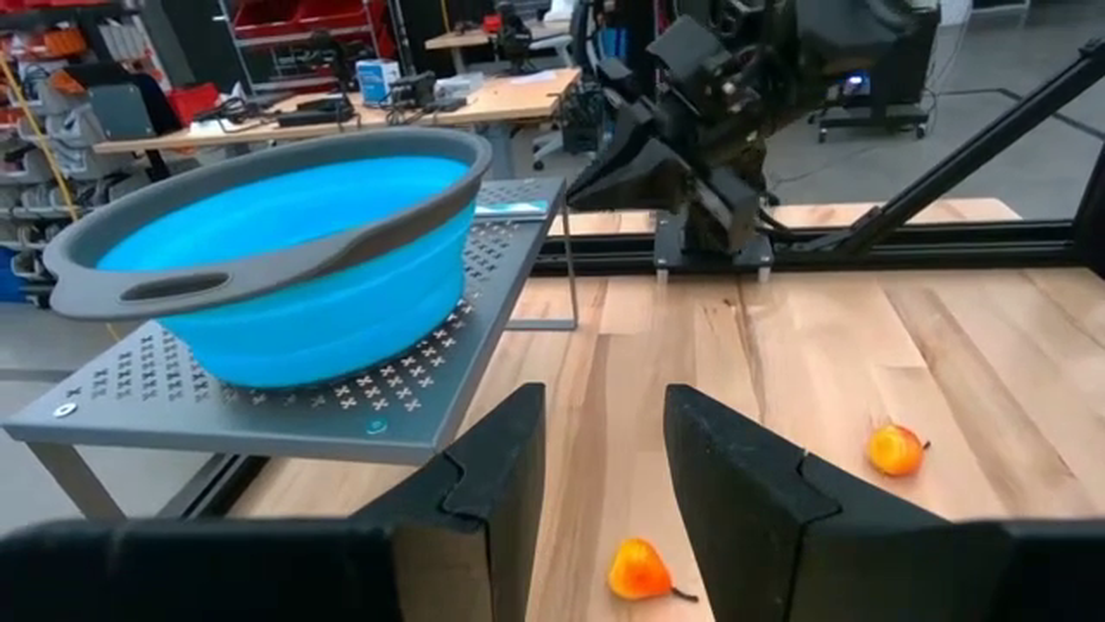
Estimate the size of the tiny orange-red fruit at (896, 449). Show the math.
Real span ≈ 3.1 cm
Opposite edges: (877, 469), (912, 434)
Span in pixels = √((912 − 877)² + (469 − 434)²) = 49 px
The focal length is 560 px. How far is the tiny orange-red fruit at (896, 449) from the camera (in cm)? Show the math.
Depth = focal length × real span / span in pixels = 560 × 3.1 / 49 = 35.4 cm
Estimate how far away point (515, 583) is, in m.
0.077
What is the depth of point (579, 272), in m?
0.654
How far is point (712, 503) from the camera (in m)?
0.082
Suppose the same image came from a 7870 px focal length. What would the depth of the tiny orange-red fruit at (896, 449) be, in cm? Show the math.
Depth = focal length × real span / span in pixels = 7870 × 3.1 / 49 = 497.9 cm
